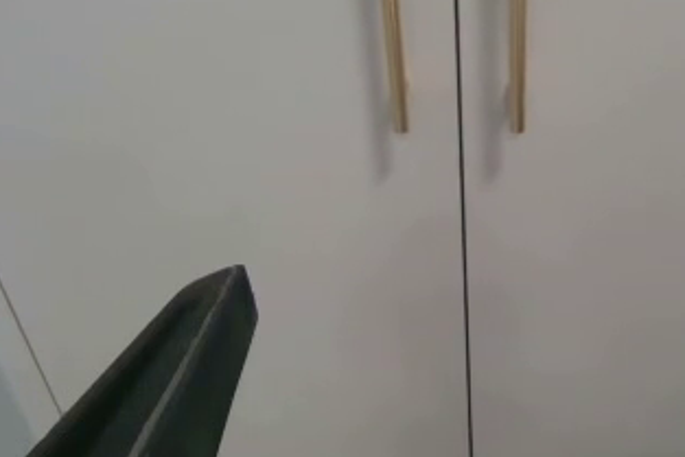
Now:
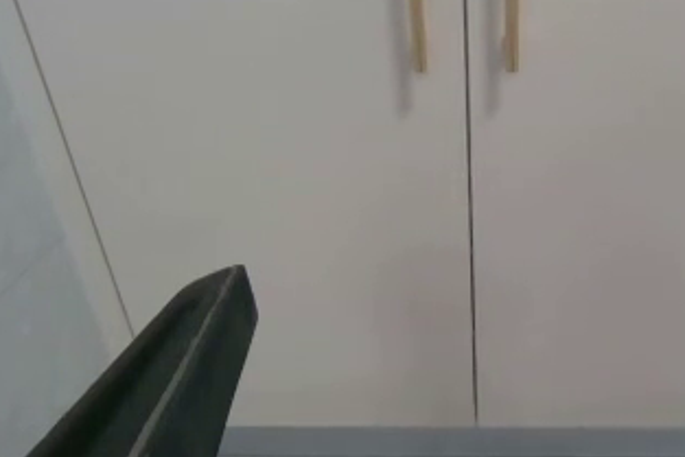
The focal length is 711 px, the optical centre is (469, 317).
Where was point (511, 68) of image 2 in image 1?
[515, 128]
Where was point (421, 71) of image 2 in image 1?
[403, 130]
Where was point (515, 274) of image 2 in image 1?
[520, 362]
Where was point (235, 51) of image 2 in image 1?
[167, 104]
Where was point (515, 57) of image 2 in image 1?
[521, 114]
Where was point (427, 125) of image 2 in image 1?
[412, 192]
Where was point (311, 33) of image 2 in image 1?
[263, 82]
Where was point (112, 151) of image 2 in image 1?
[23, 222]
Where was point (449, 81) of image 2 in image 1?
[438, 141]
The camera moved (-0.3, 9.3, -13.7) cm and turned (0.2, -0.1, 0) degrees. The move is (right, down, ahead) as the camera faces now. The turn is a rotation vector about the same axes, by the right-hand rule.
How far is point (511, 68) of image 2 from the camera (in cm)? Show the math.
Match in image 1: (515, 128)
Lens distortion: small
Corrected for the turn = (515, 128) rotated by (-0.2, 0.1, 0) degrees = (516, 131)
Parallax in y = 131 - 68 = 63 px
Pixels from centre = 131 - 317 = -186 px
Depth = (focal length · move down - pixels from centre · move ahead) / parallax = (711 · 9.3 - (-186) · (-13.7)) / 63 = (6612.3 - 2548.2) / 63 = 4064.1 / 63 = 64.5 cm
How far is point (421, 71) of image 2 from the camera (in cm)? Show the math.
Match in image 1: (403, 130)
Lens distortion: small
Corrected for the turn = (403, 130) rotated by (-0.2, 0.1, 0) degrees = (404, 133)
Parallax in y = 133 - 71 = 62 px
Pixels from centre = 133 - 317 = -184 px
Depth = (focal length · move down - pixels from centre · move ahead) / parallax = (711 · 9.3 - (-184) · (-13.7)) / 62 = (6612.3 - 2520.8) / 62 = 4091.5 / 62 = 66.0 cm
